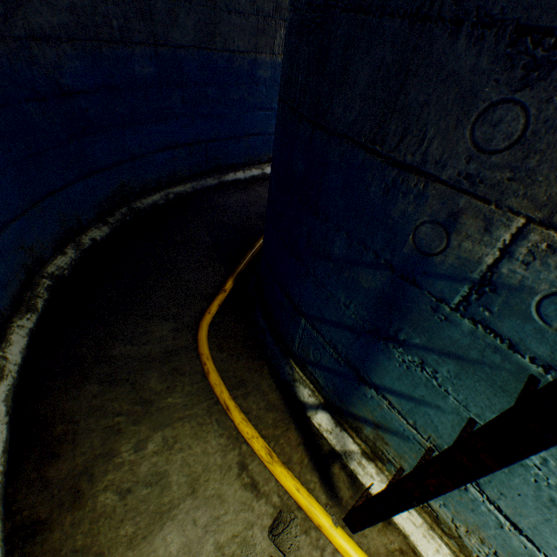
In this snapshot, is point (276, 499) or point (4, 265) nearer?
point (276, 499)

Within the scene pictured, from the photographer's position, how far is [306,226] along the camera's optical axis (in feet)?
4.55

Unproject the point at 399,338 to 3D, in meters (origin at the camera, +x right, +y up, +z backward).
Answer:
(0.49, -0.25, -1.13)

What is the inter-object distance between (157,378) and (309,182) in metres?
1.60

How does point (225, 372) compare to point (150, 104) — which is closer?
point (225, 372)

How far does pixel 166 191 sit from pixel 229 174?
1.05 metres

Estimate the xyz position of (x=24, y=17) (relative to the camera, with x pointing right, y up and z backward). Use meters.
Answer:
(-1.69, 1.74, -1.86)

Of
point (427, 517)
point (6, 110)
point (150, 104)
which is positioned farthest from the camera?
point (150, 104)

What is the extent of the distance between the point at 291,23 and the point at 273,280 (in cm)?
134

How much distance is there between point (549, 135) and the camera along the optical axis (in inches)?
24.1

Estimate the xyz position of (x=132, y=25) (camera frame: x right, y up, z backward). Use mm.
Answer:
(-1313, 2277, -2508)

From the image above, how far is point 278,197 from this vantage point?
163 cm

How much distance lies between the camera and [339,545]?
135 cm

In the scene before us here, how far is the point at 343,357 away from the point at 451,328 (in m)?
0.62

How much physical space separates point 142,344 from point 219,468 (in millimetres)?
1032

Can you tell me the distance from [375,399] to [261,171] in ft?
13.3

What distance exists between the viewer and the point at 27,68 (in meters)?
1.94

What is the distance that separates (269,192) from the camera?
73.2 inches

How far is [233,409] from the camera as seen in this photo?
1743 millimetres

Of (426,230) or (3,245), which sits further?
(3,245)

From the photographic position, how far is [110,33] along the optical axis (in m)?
2.39

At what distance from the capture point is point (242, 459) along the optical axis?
5.28 feet

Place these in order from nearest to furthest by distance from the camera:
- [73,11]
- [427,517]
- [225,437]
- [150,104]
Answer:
[427,517] → [225,437] → [73,11] → [150,104]
